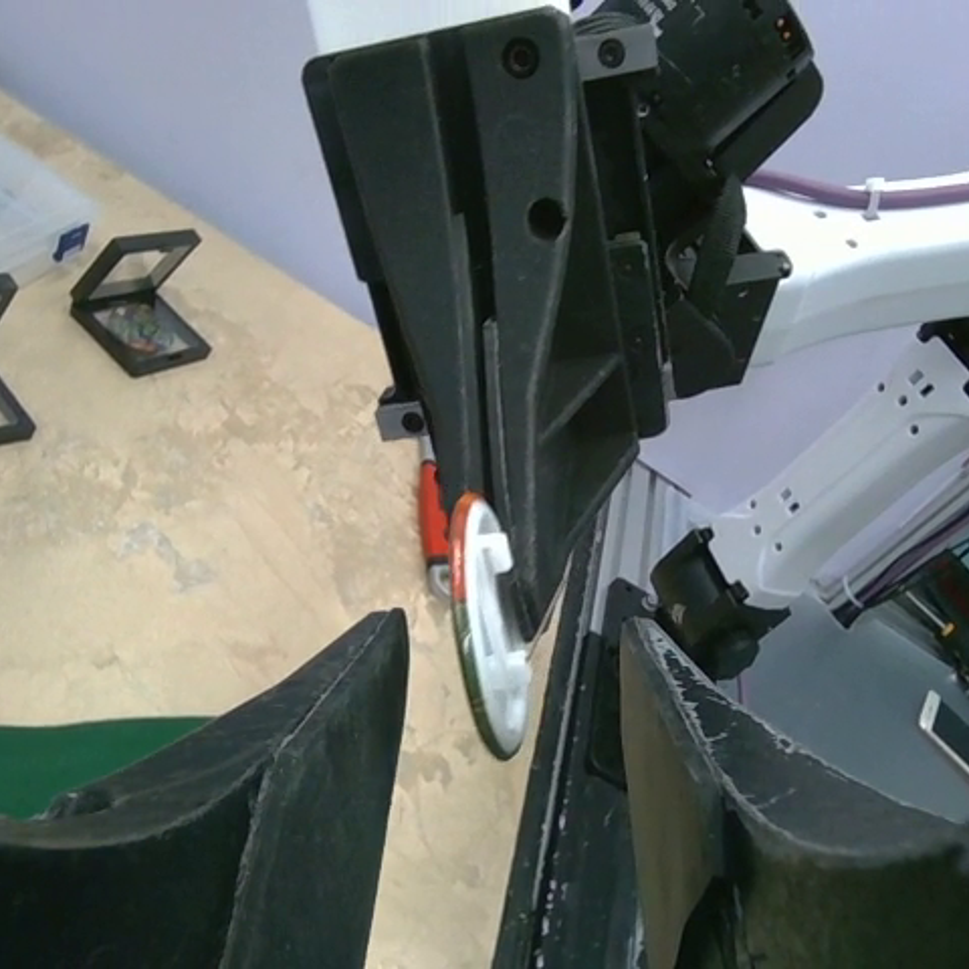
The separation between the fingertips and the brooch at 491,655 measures 9 mm.
